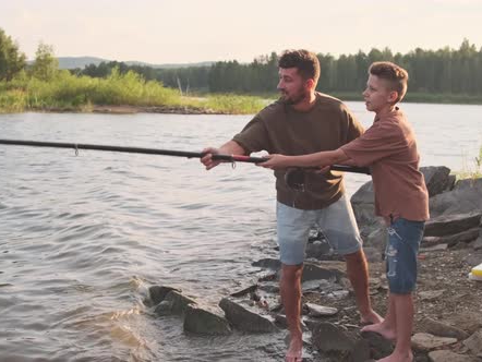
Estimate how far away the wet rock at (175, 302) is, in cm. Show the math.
Edge pixels: (158, 303), (195, 303)
Real span ~ 36.1 cm
Span in the image = 195 - 158 = 37 px
Focal length ~ 690 px
Depth = focal length * real span / span in the image = 690 * 36.1 / 37 = 673.2 cm
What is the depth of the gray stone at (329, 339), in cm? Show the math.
Edge pixels: (311, 337), (356, 338)
Real span ~ 33.6 cm
Span in the image = sqrt((356 - 311)**2 + (338 - 337)**2) = 45 px
Depth = focal length * real span / span in the image = 690 * 33.6 / 45 = 515.2 cm
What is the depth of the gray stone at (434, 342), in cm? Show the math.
Edge pixels: (411, 338), (456, 342)
Real span ~ 32.2 cm
Span in the image = sqrt((456 - 411)**2 + (342 - 338)**2) = 45 px
Depth = focal length * real span / span in the image = 690 * 32.2 / 45 = 493.7 cm
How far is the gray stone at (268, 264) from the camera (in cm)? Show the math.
Edge pixels: (252, 262), (280, 267)
Real span ~ 34.6 cm
Span in the image = sqrt((280 - 252)**2 + (267 - 262)**2) = 28 px
Depth = focal length * real span / span in the image = 690 * 34.6 / 28 = 852.6 cm
